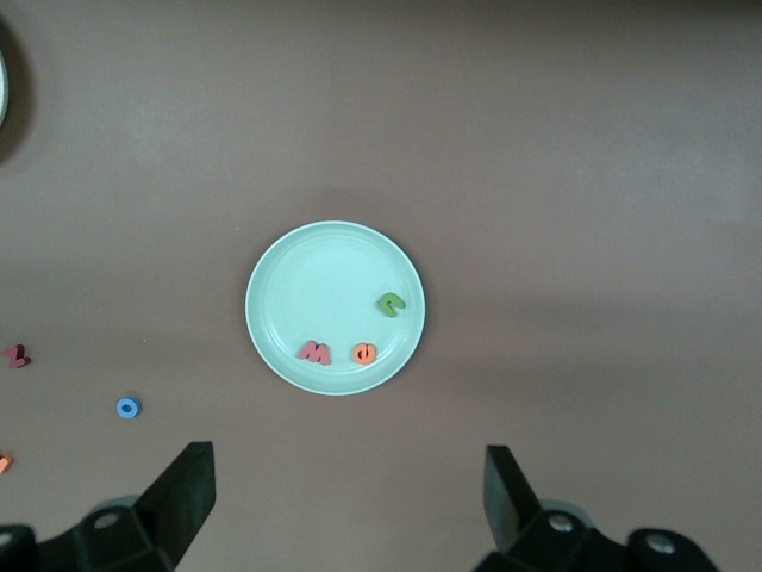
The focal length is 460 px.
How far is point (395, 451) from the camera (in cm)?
56.8
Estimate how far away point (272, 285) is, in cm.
51.8
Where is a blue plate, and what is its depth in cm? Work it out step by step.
Location: (318, 283)
Edge pixels: (245, 308), (424, 308)
Size in the image = 424 - 245 = 179 px
Actual size ≈ 19.8 cm
Distance = focal length · actual size / size in the image = 460 · 19.8 / 179 = 50.9 cm
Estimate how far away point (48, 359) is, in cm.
54.8
